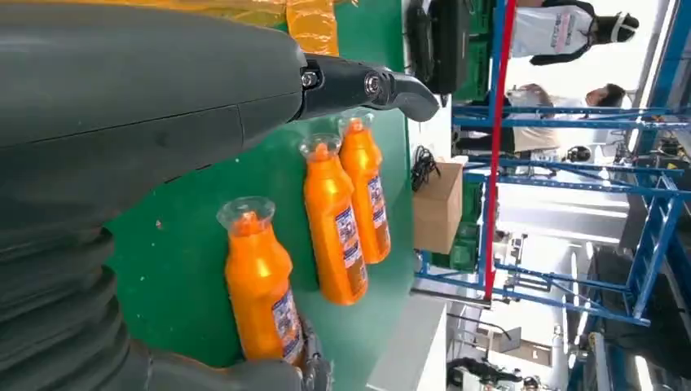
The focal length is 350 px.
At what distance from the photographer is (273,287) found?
0.39 m

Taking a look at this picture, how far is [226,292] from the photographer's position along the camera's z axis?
1.413 ft

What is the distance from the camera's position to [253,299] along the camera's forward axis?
1.280ft

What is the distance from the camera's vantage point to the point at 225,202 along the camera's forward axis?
1.362 ft

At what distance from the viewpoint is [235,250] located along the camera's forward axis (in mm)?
388
